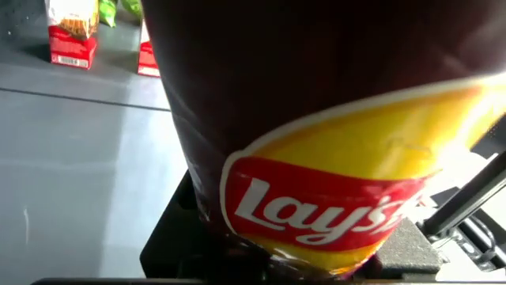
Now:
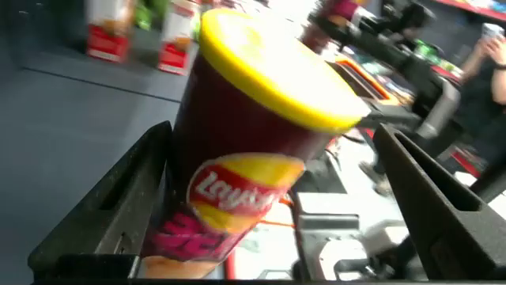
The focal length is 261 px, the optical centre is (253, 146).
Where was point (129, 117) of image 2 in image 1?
[113, 135]
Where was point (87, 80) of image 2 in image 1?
[55, 94]
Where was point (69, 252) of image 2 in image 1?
on the gripper
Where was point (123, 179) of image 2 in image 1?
on the gripper
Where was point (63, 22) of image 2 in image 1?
[14, 23]
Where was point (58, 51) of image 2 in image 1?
[12, 60]
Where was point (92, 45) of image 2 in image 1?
[56, 50]
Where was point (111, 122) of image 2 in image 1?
[93, 143]
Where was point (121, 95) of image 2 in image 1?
[99, 109]
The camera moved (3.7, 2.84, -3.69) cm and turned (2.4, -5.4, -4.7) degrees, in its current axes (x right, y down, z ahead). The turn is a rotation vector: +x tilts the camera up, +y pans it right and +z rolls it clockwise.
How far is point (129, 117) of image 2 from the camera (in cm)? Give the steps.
Same point in image 1: (113, 135)
Lens distortion: small
Corrected for the turn = (113, 135) rotated by (-2.4, 5.4, 4.7) degrees = (144, 136)
Parallax in y = 136 - 117 = 19 px
Pixels from centre = 136 - 146 = -10 px
Depth = (focal length * move down - pixels from centre * move ahead) / parallax = (261 * 2.84 - (-10) * (-3.69)) / 19 = (741.24 - 36.9) / 19 = 704.34 / 19 = 37.1 cm
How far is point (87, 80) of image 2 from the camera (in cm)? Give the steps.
Same point in image 1: (55, 94)
Lens distortion: small
Corrected for the turn = (55, 94) rotated by (-2.4, 5.4, 4.7) degrees = (97, 94)
Parallax in y = 94 - 80 = 14 px
Pixels from centre = 94 - 146 = -52 px
Depth = (focal length * move down - pixels from centre * move ahead) / parallax = (261 * 2.84 - (-52) * (-3.69)) / 14 = (741.24 - 191.88) / 14 = 549.36 / 14 = 39.2 cm
